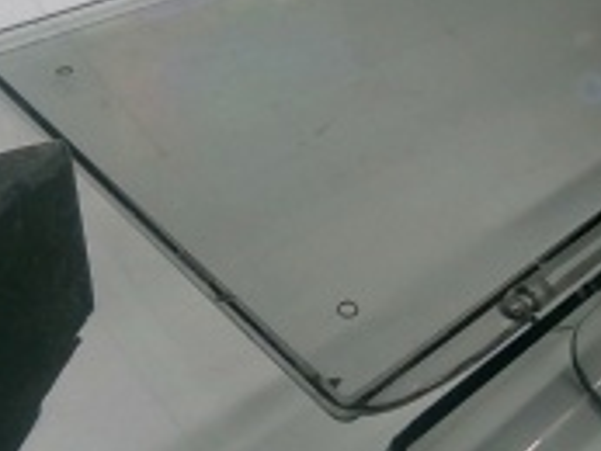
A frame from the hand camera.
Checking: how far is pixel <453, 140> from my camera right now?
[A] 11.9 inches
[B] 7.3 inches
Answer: [B]
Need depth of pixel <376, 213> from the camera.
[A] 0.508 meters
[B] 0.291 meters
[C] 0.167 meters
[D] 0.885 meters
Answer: [C]
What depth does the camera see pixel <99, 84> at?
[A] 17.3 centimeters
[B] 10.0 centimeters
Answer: [A]
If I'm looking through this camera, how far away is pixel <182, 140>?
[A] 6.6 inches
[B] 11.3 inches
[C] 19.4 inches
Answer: [A]
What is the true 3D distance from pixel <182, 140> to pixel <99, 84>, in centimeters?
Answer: 2.3 centimeters
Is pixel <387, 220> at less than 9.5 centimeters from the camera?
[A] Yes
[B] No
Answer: [B]
